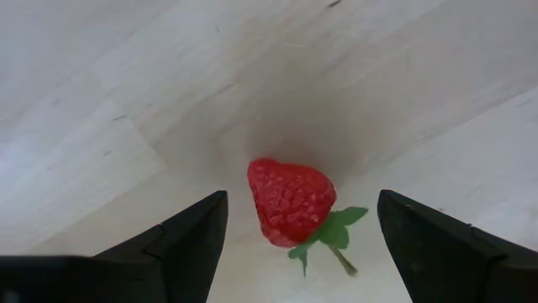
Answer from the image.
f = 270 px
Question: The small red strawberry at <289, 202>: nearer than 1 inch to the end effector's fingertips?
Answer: Yes

